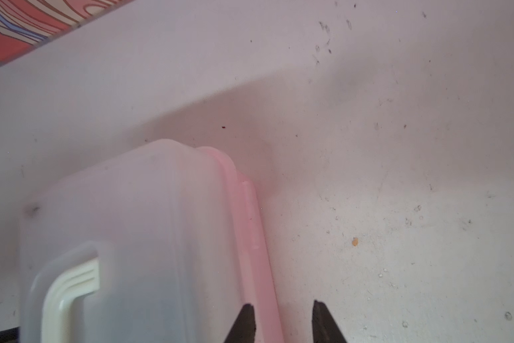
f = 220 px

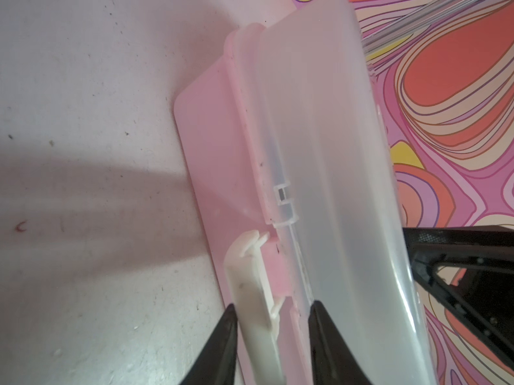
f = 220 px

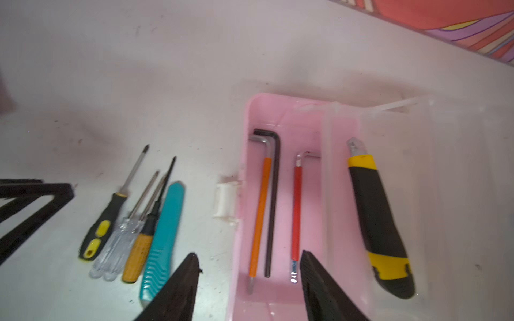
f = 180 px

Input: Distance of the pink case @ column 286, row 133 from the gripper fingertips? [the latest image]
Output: 23.6 cm.
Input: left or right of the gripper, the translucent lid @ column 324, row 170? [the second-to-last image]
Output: Right.
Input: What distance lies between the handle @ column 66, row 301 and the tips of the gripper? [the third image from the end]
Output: 13.0 cm.
